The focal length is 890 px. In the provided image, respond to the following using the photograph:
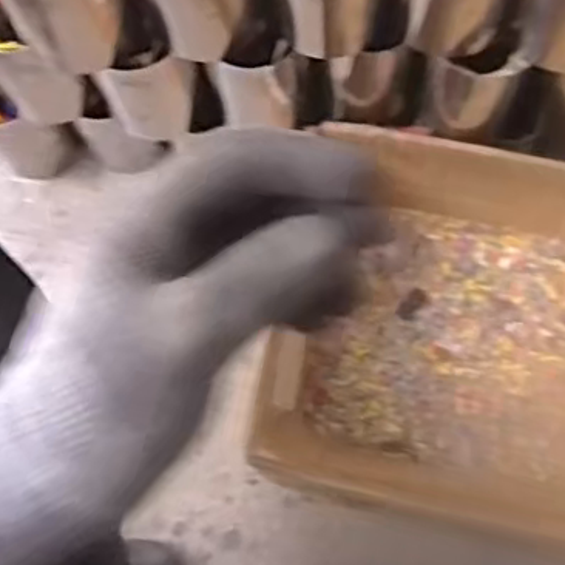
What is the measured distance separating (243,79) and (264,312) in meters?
0.445

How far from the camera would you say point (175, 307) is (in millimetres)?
278

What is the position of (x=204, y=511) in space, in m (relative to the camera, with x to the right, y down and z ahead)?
(-0.064, 0.190, 0.821)

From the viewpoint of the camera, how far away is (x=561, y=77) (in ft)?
2.251

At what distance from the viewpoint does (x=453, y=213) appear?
848 mm

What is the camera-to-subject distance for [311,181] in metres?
0.295

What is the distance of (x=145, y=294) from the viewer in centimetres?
28.1

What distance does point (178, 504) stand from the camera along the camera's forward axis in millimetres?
819

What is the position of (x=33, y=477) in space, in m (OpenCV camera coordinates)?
(-0.072, 0.055, 0.283)

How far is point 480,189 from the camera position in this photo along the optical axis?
2.644ft

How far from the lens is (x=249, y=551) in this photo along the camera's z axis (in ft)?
2.663

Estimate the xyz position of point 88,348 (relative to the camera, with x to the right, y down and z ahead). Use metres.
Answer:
(-0.057, 0.018, 0.280)

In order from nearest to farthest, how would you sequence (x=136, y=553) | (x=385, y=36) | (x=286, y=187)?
(x=286, y=187) < (x=385, y=36) < (x=136, y=553)

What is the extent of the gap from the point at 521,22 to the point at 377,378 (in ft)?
1.143

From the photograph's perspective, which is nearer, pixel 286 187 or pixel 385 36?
pixel 286 187

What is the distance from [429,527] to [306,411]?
0.460 ft

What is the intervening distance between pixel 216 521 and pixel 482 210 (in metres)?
0.360

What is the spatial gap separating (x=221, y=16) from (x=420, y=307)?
35.1 centimetres

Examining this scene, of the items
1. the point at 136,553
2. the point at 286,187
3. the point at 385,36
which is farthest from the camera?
the point at 136,553

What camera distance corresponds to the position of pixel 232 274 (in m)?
0.282

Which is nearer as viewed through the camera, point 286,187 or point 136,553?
point 286,187

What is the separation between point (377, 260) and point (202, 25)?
31.6cm

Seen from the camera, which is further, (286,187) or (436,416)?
(436,416)
